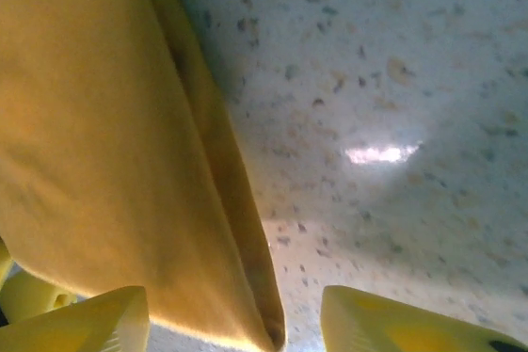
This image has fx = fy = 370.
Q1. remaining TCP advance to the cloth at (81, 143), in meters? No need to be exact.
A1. The cloth at (81, 143) is 0.03 meters ahead.

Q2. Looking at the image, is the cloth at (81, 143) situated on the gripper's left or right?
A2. left

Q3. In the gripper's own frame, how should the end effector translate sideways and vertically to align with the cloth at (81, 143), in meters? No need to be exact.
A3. Go 0.04 meters left and 0.03 meters up.

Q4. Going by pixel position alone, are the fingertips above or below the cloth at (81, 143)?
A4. In the camera image, the fingertips are below the cloth at (81, 143).

